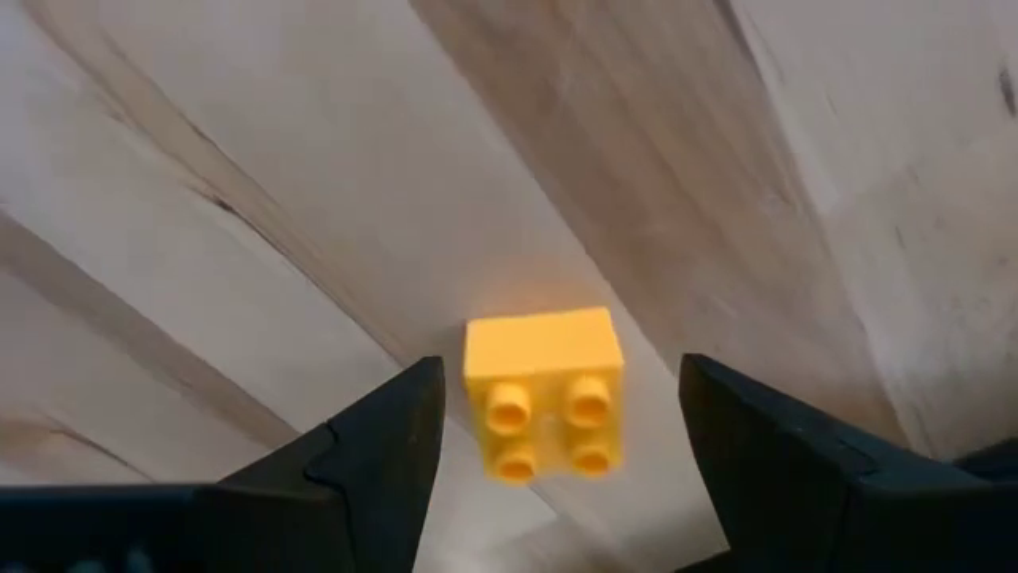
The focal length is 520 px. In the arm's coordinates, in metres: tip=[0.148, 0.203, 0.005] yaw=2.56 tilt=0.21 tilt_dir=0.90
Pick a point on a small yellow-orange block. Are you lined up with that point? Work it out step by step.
Small yellow-orange block: at (541, 395)
Going straight down, the gripper lands at: (567, 375)
Gap right in the image ≈ -0.005 m
Gap up in the image ≈ 0.000 m
Image right, in the arm's axes = (cos(yaw), sin(yaw)) = (cos(2.56), sin(2.56)) = (-0.836, 0.549)
Image up, in the arm's axes = (-sin(yaw), cos(yaw)) = (-0.549, -0.836)
Move = gap right · image right + gap up · image up = -0.005 · (-0.836, 0.549) + 0.000 · (-0.549, -0.836) = (0.004, -0.003) m
New position = tip + move = (0.148, 0.203) + (0.004, -0.003) = (0.152, 0.200) m
Distance to move = √(0.004² + (-0.003)²) = 0.005 m
Lined up (within 0.02 m)? 0.005 < 0.02, so yes
